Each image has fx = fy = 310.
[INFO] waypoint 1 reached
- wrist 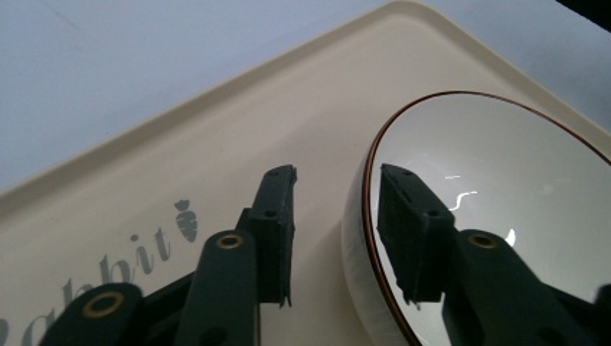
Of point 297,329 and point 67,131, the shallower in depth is point 297,329.
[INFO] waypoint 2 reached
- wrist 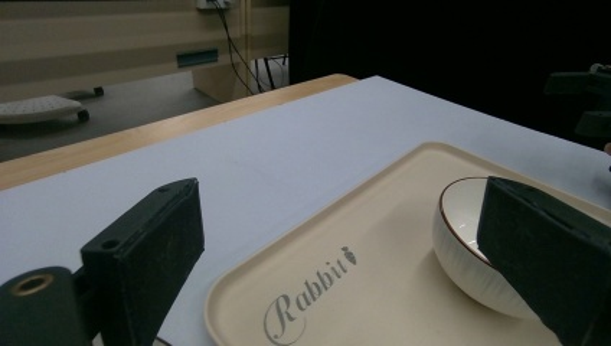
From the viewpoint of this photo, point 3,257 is 24.0 centimetres away.
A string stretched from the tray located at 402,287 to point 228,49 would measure 153.8 centimetres.
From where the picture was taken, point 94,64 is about 118.8 centimetres away.
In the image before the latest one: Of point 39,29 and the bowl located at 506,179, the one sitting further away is point 39,29.
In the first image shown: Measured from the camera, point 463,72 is 24.2 centimetres away.
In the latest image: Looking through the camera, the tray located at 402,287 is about 24.8 centimetres away.
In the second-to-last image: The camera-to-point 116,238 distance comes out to 12.7 centimetres.
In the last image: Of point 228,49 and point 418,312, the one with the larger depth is point 228,49.
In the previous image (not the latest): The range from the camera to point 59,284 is 11.5 centimetres.
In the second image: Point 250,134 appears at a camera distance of 43.1 centimetres.
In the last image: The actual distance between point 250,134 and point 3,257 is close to 27.3 centimetres.
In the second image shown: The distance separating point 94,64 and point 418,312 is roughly 141.0 centimetres.
